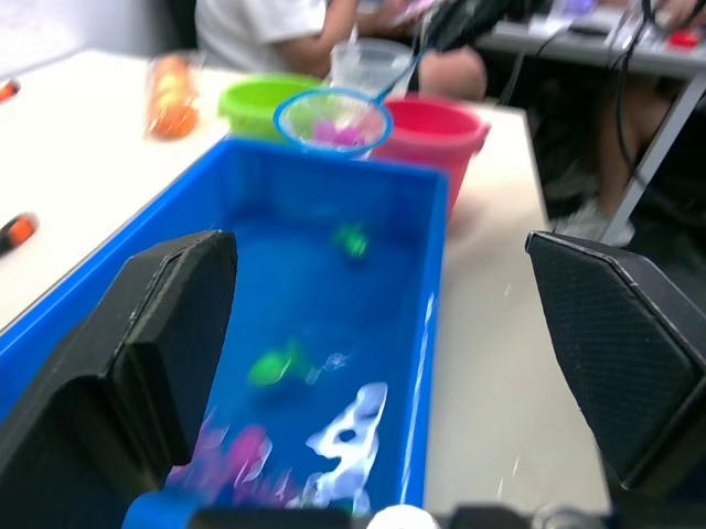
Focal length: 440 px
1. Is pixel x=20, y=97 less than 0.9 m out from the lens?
Yes
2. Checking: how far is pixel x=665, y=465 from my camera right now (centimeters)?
6.1 cm
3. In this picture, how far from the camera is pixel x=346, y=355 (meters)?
0.265 m
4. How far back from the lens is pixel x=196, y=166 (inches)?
12.4 in
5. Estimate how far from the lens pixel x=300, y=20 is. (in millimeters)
879 mm
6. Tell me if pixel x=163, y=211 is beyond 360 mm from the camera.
No
